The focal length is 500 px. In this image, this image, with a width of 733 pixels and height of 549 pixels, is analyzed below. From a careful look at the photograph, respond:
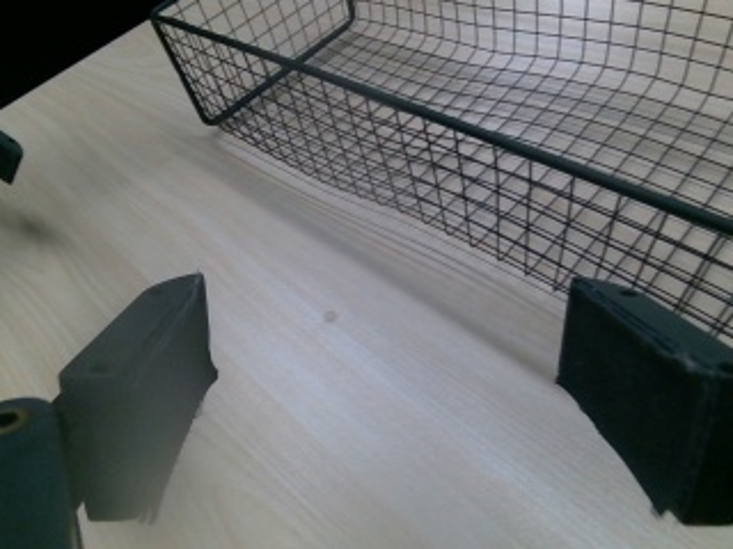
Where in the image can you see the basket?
(498,147)

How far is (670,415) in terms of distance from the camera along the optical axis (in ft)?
0.232

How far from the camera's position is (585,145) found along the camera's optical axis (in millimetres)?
254

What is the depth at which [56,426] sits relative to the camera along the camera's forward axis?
2.32 inches

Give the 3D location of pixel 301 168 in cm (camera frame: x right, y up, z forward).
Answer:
(-3.8, 6.2, 28.9)

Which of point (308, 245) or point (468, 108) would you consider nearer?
point (308, 245)

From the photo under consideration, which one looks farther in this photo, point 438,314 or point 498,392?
point 438,314

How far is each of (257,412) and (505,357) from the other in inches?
3.91

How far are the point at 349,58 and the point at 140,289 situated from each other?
0.702 ft

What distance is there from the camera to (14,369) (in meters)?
0.234

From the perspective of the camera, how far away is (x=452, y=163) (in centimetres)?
26.7

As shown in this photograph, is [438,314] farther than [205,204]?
No

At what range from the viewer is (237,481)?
182 millimetres

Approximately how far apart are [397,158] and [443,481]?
0.567 ft

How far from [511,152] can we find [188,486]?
163 mm

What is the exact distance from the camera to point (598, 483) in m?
0.162

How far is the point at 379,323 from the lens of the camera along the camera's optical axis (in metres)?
0.213

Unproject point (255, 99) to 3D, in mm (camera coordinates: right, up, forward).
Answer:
(-78, 124, 347)
